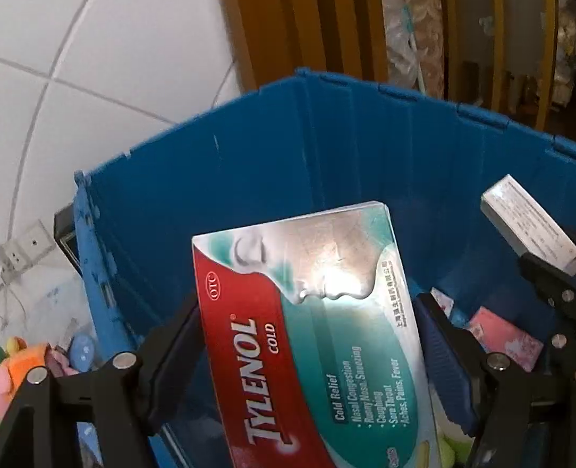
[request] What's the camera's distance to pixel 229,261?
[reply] ~10.6 cm
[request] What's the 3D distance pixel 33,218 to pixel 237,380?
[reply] ~75.4 cm
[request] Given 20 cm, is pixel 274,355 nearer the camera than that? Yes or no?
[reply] yes
